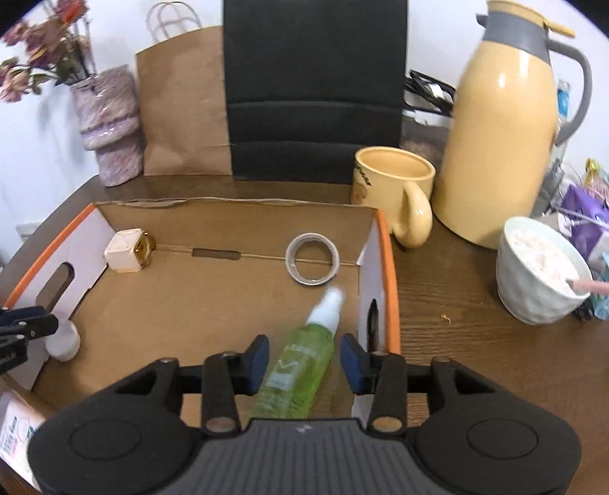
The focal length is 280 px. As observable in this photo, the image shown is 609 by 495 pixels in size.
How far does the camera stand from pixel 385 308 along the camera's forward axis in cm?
16.1

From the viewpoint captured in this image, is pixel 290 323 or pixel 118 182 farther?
pixel 118 182

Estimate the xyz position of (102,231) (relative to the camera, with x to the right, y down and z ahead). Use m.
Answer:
(-0.246, -0.052, 0.276)

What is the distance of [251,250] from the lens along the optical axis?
0.940ft

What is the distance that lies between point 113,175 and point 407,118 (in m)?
0.54

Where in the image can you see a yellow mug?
[396,190]

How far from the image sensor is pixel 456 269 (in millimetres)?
277

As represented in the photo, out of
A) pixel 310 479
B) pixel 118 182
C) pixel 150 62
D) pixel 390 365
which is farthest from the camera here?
pixel 118 182

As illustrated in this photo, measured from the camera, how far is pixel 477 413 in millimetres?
53

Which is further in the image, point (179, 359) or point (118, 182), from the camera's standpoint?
point (118, 182)

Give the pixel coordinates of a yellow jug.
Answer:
[506, 125]

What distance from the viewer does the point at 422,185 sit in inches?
10.70

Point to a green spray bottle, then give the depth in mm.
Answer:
(300,365), 155 mm

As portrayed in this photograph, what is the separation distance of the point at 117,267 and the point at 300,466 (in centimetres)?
31.1

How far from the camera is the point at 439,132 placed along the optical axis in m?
0.33

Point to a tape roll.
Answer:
(312, 259)

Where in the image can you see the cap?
(63,338)

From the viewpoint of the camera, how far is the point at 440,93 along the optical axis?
31.7 centimetres

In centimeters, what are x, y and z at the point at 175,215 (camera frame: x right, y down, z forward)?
(-13.6, -6.2, 27.0)

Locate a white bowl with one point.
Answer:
(540, 270)

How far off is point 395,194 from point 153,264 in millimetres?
275

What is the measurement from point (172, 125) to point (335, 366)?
467 millimetres

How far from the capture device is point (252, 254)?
28.9 centimetres
